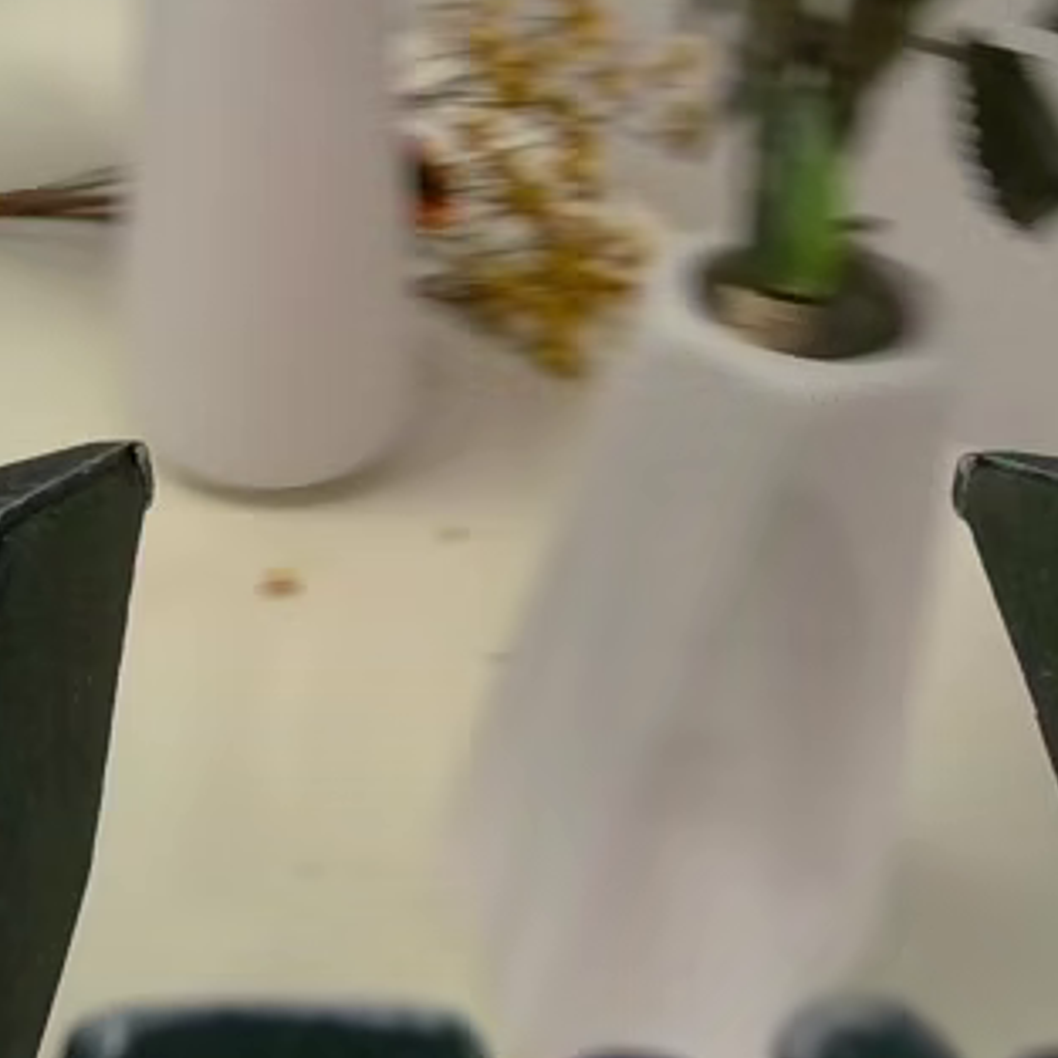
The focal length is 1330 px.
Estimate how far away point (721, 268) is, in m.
0.192
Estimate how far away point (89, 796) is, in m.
0.088
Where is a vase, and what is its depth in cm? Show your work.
Pixel: (272, 190)
Opposite edges: (133, 189), (410, 189)
Span in pixels = 410 - 133 = 277 px
Real span ≈ 6.9 cm
Distance from the camera = focal length * real span / span in pixels = 1330 * 6.9 / 277 = 33.1 cm
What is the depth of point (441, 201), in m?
0.444
